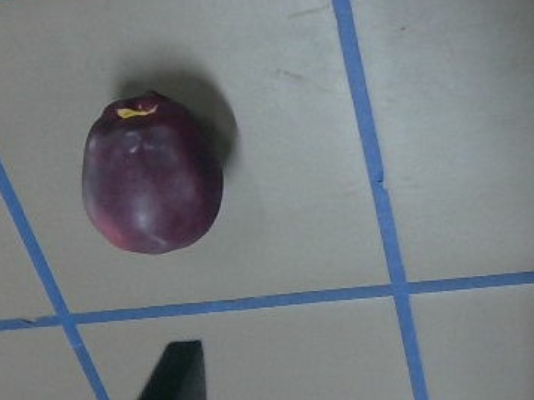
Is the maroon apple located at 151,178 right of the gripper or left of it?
left
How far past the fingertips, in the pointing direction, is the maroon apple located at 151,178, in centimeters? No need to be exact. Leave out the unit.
21
